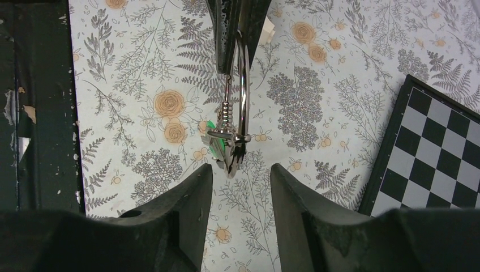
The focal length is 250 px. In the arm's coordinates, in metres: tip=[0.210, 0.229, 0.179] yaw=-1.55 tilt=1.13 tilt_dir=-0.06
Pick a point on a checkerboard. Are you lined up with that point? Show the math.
Checkerboard: pixel (425, 173)
Spot straight below the gripper: (221, 186)
Offset right in the image ~ 0.291 m
Offset up in the image ~ 0.018 m
Image right, in the arm's axes = (cos(yaw), sin(yaw)) = (cos(-1.55), sin(-1.55)) = (0.021, -1.000)
Image up, in the arm's axes = (-sin(yaw), cos(yaw)) = (1.000, 0.021)
Move = offset right * image right + offset up * image up = 0.291 * (0.021, -1.000) + 0.018 * (1.000, 0.021) = (0.024, -0.291) m
New position = tip + move = (0.210, 0.229) + (0.024, -0.291) = (0.234, -0.062) m
Distance to move = sqrt(0.024**2 + (-0.291)**2) = 0.292 m
Lined up (within 0.02 m)? 0.292 >= 0.02, so no
